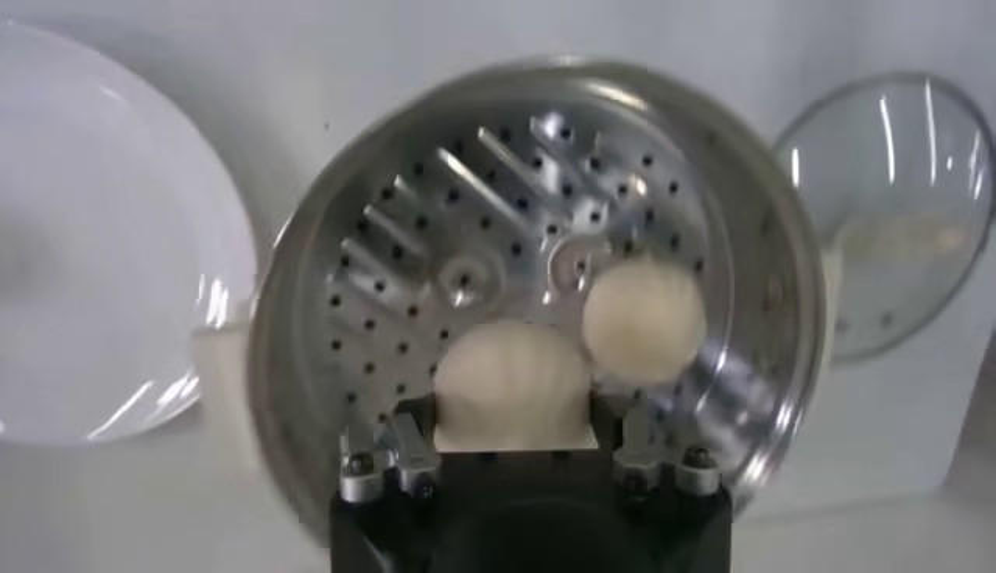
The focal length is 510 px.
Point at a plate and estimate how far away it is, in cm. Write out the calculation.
Location: (129, 256)
Edges: (128, 72), (128, 435)
Span in the image = 435 - 72 = 363 px
Real span ≈ 28.9 cm
Depth = focal length · real span / span in the image = 510 · 28.9 / 363 = 40.6 cm
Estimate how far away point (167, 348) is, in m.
0.429
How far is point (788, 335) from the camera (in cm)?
29.4
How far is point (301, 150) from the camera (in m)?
0.410
